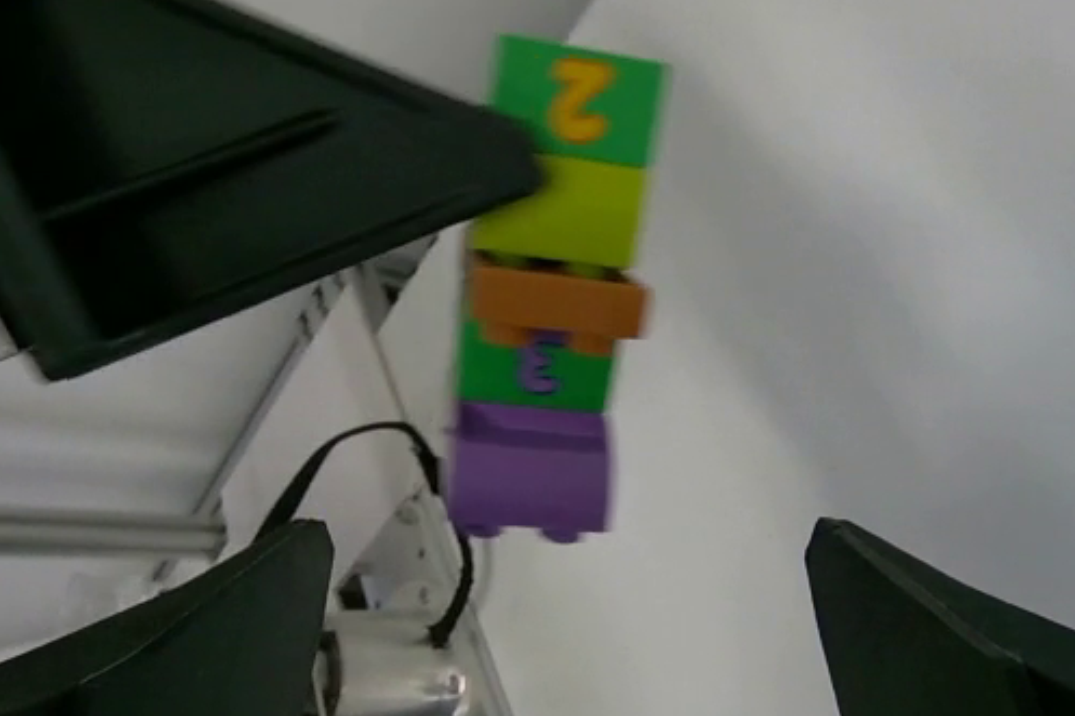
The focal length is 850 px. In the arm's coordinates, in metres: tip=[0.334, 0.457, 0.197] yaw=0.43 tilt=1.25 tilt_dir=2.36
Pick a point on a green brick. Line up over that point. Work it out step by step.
Green brick: at (591, 102)
Spot straight below the gripper: (1014, 574)
Offset right in the picture ≈ 0.014 m (measured in the arm's xy plane; from this camera angle, the point appears left of the landing spot)
Offset up in the picture ≈ 0.077 m
Picture right, in the arm's axes = (cos(yaw), sin(yaw)) = (cos(0.43), sin(0.43)) = (0.909, 0.417)
Picture up, in the arm's axes = (-sin(yaw), cos(yaw)) = (-0.417, 0.909)
Move = offset right · picture right + offset up · picture up = 0.014 · (0.909, 0.417) + 0.077 · (-0.417, 0.909) = (-0.019, 0.076) m
New position = tip + move = (0.334, 0.457) + (-0.019, 0.076) = (0.315, 0.533) m
Length of the move = √((-0.019)² + 0.076²) = 0.078 m
Lined up to begin with (within 0.02 m)? 0.078 ≥ 0.02, so no
